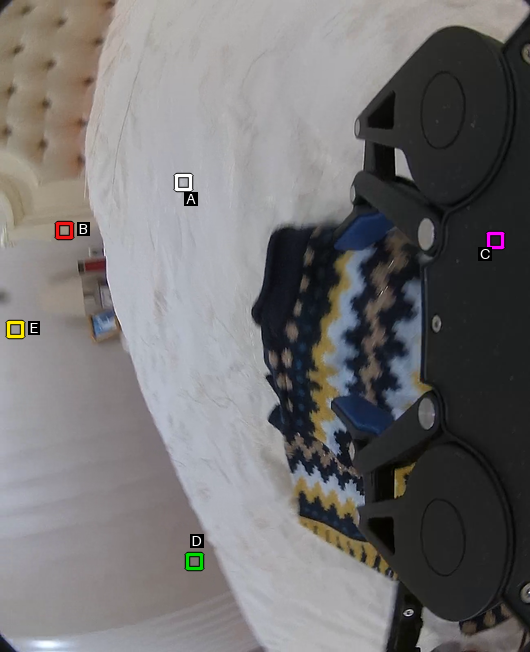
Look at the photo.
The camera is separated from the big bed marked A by 36.4 centimeters.
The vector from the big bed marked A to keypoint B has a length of 107.2 centimeters.
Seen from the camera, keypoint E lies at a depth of 118.3 centimeters.
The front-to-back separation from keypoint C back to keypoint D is 90.9 centimeters.
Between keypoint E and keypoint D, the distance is 141.5 centimeters.
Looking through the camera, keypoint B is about 106.7 centimeters away.
